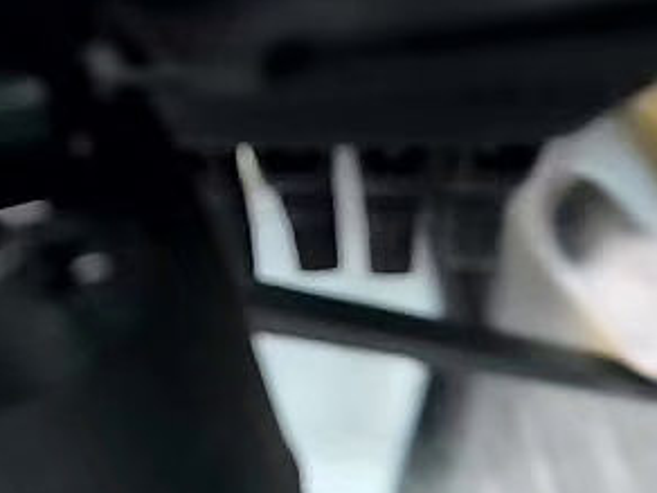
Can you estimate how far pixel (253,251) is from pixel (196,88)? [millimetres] 104 mm
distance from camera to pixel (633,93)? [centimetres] 7 cm
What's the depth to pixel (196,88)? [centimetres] 6 cm
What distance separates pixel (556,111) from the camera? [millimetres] 69 mm
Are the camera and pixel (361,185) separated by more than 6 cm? yep
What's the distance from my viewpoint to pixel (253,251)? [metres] 0.17 m
